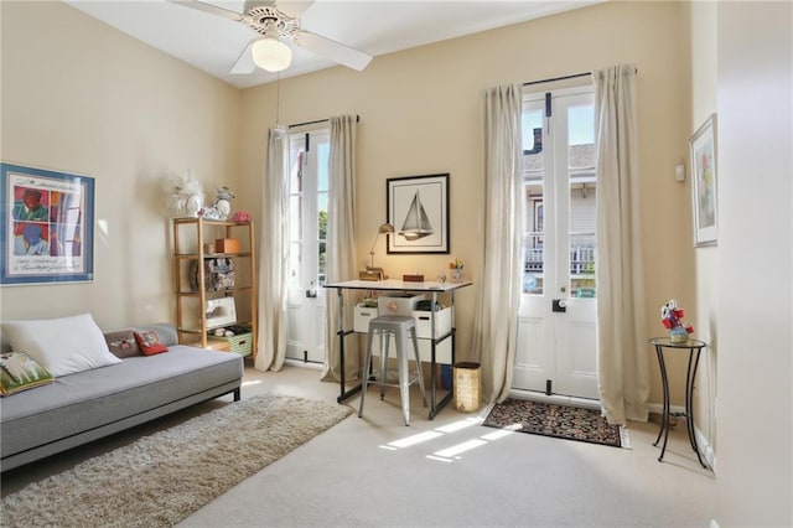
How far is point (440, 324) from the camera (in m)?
3.387
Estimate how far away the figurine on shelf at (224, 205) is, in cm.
446.1
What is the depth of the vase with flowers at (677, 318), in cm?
261.3
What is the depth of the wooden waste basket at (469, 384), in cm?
333.3
